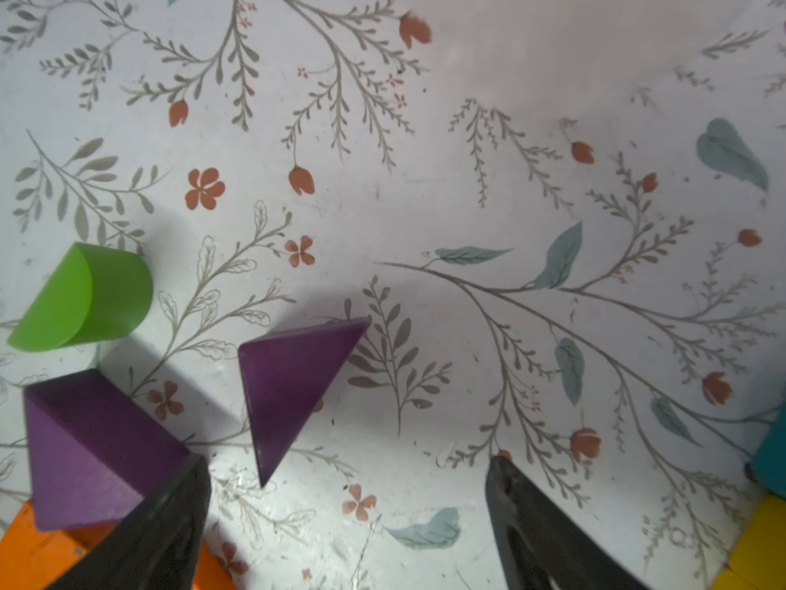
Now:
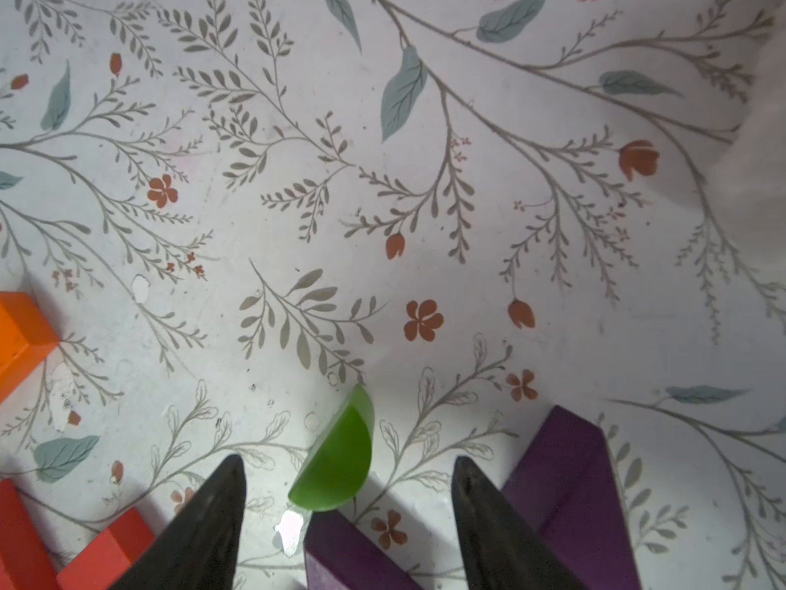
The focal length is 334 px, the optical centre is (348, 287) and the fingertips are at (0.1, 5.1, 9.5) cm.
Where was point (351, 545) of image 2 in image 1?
[110, 408]
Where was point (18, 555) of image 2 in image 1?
out of view
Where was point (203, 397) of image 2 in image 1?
out of view
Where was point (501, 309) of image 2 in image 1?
[282, 176]
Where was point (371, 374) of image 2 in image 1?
[151, 245]
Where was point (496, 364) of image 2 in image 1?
[275, 231]
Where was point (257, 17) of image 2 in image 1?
out of view
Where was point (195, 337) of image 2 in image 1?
out of view
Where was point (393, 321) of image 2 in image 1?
[174, 191]
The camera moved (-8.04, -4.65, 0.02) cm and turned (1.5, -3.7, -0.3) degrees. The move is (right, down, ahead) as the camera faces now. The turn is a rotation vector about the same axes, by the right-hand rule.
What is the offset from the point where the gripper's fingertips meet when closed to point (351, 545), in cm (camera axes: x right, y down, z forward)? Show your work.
Same point in image 1: (110, 408)
Lens distortion: small
With the camera's turn undone = (110, 408) rotated by (-1.5, 3.7, 0.3) degrees = (138, 411)
Parallax in x = 138 − 351 = -213 px
Pixels from centre = 138 − 348 = -210 px
Depth = (focal length × move right − pixels from centre × move ahead) ÷ parallax = (334 × (-8.04) − (-210) × 0.02) ÷ (-213) = (-2685.36 − (-4.2)) ÷ (-213) = -2681.16 ÷ (-213) = 12.6 cm
Right of the camera ≈ 0.1 cm
Down from the camera ≈ 9.1 cm
Offset = (right, down, depth) − fingertips = (0.1, 9.1, 12.6) − (0.1, 5.1, 9.5) = (0.0, 4.0, 3.1) cm
Would the fingertips close on that exact spot? no
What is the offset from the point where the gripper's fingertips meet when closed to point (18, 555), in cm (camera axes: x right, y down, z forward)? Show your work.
Same point in image 1: out of view, so can't triangulate
Depth ≈ 13.8 cm
Right of the camera ≈ -13.7 cm
Down from the camera ≈ 10.4 cm
Offset = (right, down, depth) − fingertips = (-13.7, 10.4, 13.8) − (0.1, 5.1, 9.5) = (-13.8, 5.3, 4.3) cm
Would the fingertips close on that exact spot? no
